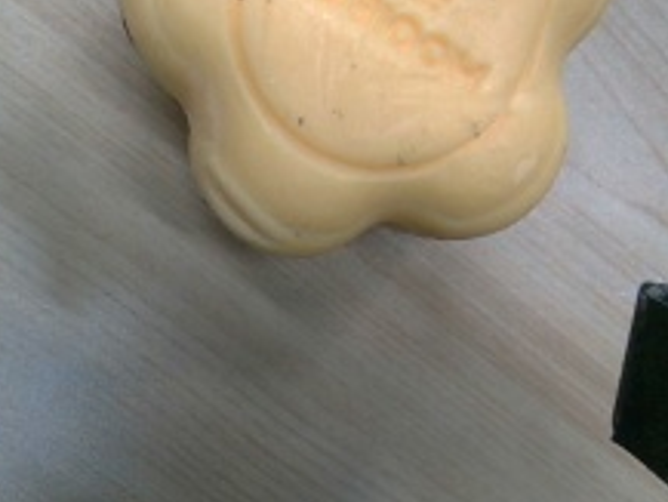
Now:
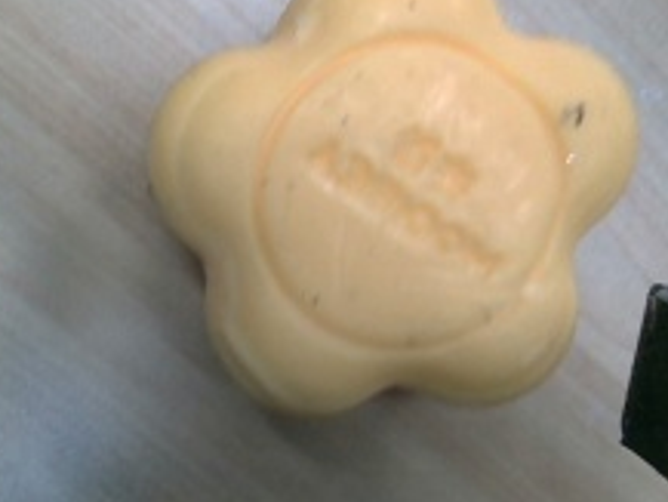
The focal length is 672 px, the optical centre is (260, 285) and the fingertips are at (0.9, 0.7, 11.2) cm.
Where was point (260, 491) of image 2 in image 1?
[258, 362]
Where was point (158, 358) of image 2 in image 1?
[146, 231]
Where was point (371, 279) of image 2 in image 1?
[356, 96]
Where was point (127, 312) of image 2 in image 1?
[112, 184]
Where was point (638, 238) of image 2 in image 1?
[627, 84]
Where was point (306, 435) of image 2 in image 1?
[300, 302]
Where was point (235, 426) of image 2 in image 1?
[229, 297]
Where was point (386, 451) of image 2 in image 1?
[382, 313]
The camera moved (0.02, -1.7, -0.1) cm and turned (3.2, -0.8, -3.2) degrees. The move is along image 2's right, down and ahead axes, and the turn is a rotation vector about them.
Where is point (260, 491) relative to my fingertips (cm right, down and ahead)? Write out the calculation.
Match in image 1: (258, 362)
Lens distortion: small
With the camera's turn undone = (258, 362) rotated by (-3.2, 0.8, 3.2) degrees = (262, 400)
Shift in y = 400 - 491 = -91 px
Pixels from centre = 400 - 285 = 115 px
Depth = (focal length * move down - pixels from centre * move ahead) / shift = (672 * (-1.7) - 115 * (-0.1)) / (-91) = (-1142.4 - (-11.5)) / (-91) = -1130.9 / (-91) = 12.4 cm
Right of the camera = (x - centre x) * depth / focal length = (260 - 260) * 12.4 / 672 = 0.0 cm
Down from the camera = (y - centre y) * depth / focal length = (491 - 285) * 12.4 / 672 = 3.8 cm
Offset = (right, down, depth) - fingertips = (0.0, 3.8, 12.4) - (0.9, 0.7, 11.2) = (-0.9, 3.1, 1.2) cm
Between the fingers? no
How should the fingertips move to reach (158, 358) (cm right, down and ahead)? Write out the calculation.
Match in image 1: (146, 231)
Lens distortion: small
With the camera's turn undone = (146, 231) rotated by (-3.2, 0.8, 3.2) degrees = (158, 263)
Shift in y = 263 - 358 = -95 px
Pixels from centre = 263 - 285 = -22 px
Depth = (focal length * move down - pixels from centre * move ahead) / shift = (672 * (-1.7) - (-22) * (-0.1)) / (-95) = (-1142.4 - 2.2) / (-95) = -1144.6 / (-95) = 12.0 cm
Right of the camera = (x - centre x) * depth / focal length = (158 - 260) * 12.0 / 672 = -1.8 cm
Down from the camera = (y - centre y) * depth / focal length = (358 - 285) * 12.0 / 672 = 1.3 cm
Offset = (right, down, depth) - fingertips = (-1.8, 1.3, 12.0) - (0.9, 0.7, 11.2) = (-2.7, 0.6, 0.8) cm
Between the fingers? maybe
